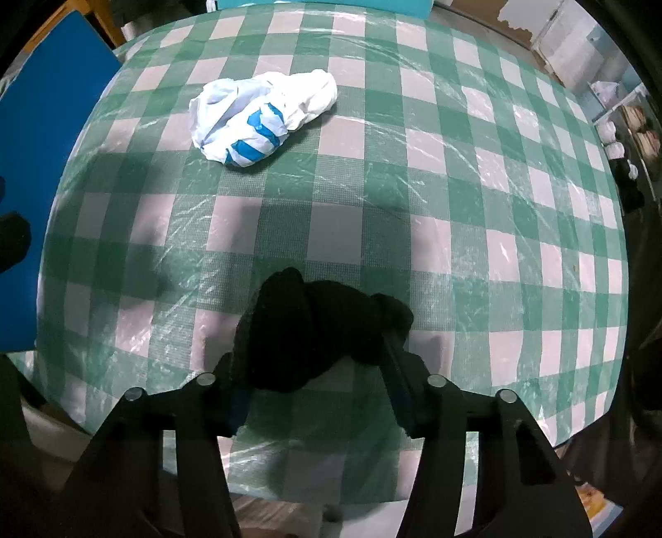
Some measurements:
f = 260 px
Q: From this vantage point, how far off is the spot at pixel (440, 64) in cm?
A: 15.8 centimetres
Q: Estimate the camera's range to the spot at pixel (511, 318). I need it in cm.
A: 13.5 centimetres
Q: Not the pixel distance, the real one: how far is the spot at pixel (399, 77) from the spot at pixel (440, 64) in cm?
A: 5.3 centimetres
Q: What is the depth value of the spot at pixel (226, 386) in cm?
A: 7.4 centimetres
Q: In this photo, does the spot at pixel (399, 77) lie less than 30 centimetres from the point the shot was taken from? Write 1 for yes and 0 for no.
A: 1
